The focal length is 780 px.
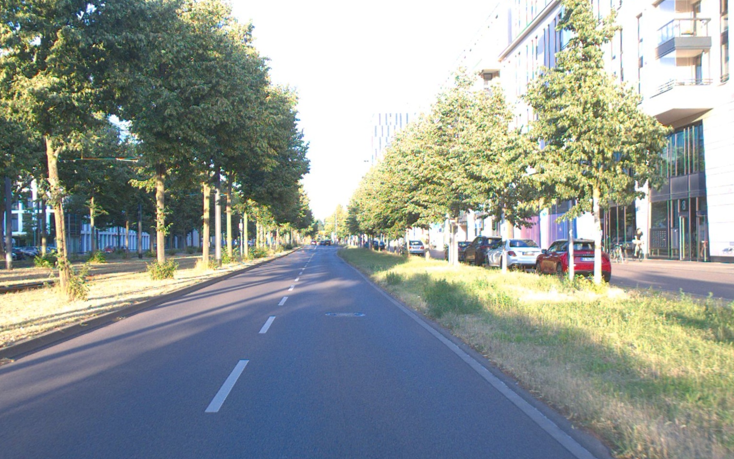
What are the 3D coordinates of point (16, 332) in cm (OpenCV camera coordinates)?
(-523, 147, 1140)

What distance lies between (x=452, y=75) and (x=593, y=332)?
1112 inches

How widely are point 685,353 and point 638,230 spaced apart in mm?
36586

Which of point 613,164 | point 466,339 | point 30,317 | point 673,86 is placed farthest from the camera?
point 673,86

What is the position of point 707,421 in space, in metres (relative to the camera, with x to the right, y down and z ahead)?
(2.56, 1.37, 5.90)

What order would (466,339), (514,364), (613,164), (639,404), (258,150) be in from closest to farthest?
(639,404), (514,364), (466,339), (613,164), (258,150)

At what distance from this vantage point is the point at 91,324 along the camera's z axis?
523 inches

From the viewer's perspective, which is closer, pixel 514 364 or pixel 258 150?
pixel 514 364

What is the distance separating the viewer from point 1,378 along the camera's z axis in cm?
861

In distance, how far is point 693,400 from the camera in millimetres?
6485

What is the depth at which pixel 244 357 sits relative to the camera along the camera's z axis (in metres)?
10.4

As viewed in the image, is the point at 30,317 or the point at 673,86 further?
the point at 673,86

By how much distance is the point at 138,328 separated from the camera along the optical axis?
1378cm

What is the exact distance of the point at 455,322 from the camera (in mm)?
13466

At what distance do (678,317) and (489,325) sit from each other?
9.51 ft

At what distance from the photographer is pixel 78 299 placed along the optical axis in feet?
56.1

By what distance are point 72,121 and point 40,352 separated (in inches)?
306

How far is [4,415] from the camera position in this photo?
6784 mm

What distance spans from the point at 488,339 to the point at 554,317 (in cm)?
190

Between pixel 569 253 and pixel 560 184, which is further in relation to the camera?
pixel 569 253

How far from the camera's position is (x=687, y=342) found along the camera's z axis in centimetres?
1009

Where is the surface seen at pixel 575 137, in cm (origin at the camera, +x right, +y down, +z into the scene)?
(460, -195, 1737)

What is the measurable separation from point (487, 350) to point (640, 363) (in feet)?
8.13
